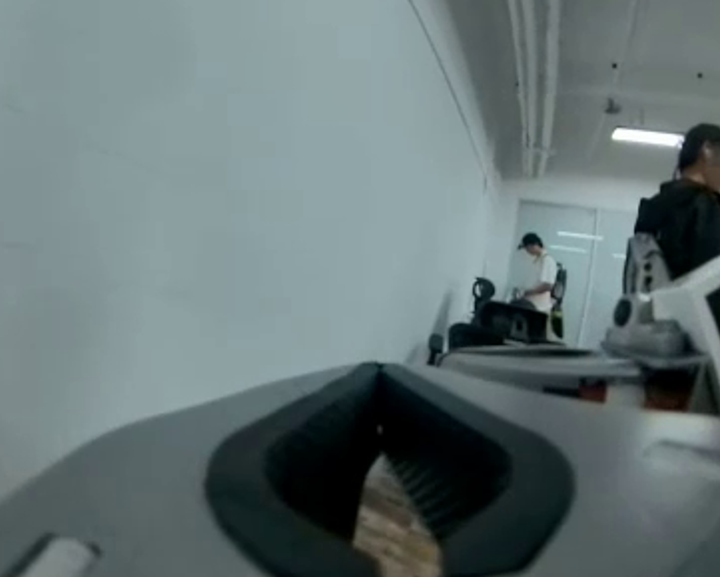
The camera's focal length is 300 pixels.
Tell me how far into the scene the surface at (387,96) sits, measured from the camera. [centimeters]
I'd estimate 90.4 centimeters.
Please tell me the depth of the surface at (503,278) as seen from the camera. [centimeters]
That's 366.4 centimeters.
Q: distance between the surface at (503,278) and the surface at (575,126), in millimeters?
It comes to 2301 millimeters.
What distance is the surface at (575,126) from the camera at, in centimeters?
I'd estimate 308.3 centimeters.
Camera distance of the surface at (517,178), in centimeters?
The depth is 357.1 centimeters.
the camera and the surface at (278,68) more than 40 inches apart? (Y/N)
N.
